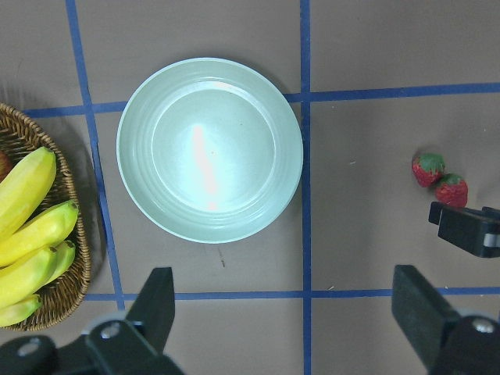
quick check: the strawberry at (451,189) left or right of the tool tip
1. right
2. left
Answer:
1.
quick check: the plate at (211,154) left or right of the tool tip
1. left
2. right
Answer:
1.
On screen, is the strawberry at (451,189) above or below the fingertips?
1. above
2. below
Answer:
1.
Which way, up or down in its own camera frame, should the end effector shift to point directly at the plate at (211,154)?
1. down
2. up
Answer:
2.
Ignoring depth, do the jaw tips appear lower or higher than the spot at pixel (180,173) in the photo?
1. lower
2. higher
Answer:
1.
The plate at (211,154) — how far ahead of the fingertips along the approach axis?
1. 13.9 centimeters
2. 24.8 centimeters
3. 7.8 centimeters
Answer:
2.
